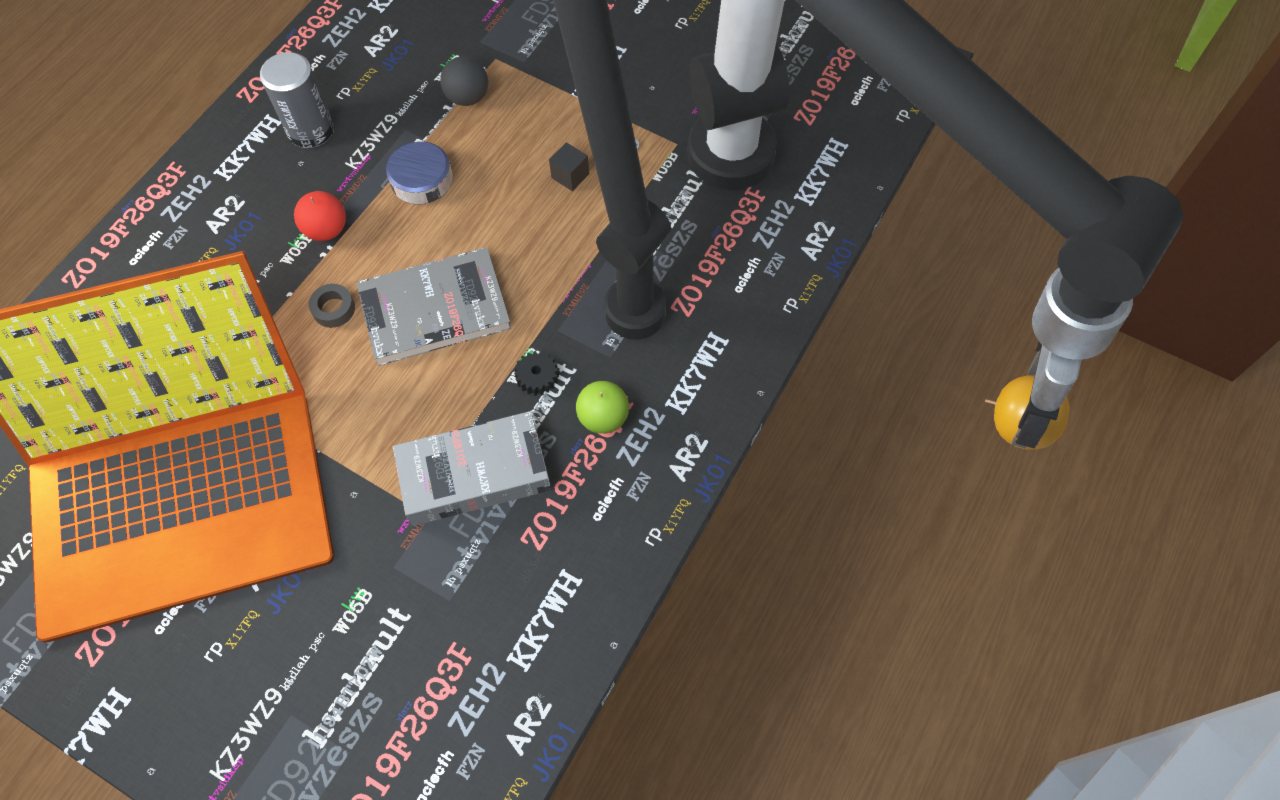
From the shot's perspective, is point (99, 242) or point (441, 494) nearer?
point (441, 494)

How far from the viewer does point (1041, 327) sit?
2.657 feet

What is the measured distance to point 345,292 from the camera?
4.364 ft

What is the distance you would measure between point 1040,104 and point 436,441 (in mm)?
1885

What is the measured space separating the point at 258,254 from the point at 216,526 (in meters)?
0.383

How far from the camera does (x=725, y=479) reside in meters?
1.237

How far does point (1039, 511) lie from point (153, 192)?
1.650m

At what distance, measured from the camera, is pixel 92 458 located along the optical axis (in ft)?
4.072

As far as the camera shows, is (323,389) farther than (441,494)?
Yes

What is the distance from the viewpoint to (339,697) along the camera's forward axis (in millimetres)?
1132

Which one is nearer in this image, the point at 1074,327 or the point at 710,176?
the point at 1074,327

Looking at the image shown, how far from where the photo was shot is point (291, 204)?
1414 millimetres

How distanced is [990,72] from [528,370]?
1750 mm

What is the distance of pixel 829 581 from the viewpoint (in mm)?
1977

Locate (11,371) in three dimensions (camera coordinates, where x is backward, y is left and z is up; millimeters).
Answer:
(-1161, 702, 32)

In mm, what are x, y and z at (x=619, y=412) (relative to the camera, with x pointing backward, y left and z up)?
(-1224, 24, -15)

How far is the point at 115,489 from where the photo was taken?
1.223 metres

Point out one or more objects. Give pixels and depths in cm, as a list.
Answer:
- box (470, 468): 120.2 cm
- laptop (159, 444): 124.7 cm
